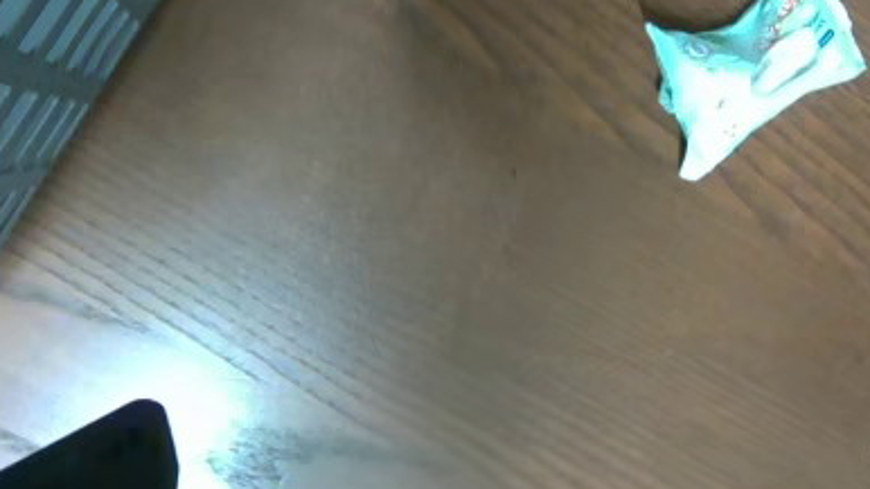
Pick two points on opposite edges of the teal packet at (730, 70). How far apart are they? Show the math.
True span ≈ 10.5 cm
Edge pixels: (662, 106), (845, 13)
Apparent span = √((845 - 662)² + (106 - 13)²) = 205 px
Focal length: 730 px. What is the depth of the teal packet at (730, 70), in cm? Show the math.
Depth = focal length × true span / apparent span = 730 × 10.5 / 205 = 37.4 cm
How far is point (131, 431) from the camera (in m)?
0.089
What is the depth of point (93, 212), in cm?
32.3
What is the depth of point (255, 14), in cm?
33.9
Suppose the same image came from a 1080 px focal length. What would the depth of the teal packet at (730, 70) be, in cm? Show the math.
Depth = focal length × true span / apparent span = 1080 × 10.5 / 205 = 55.3 cm
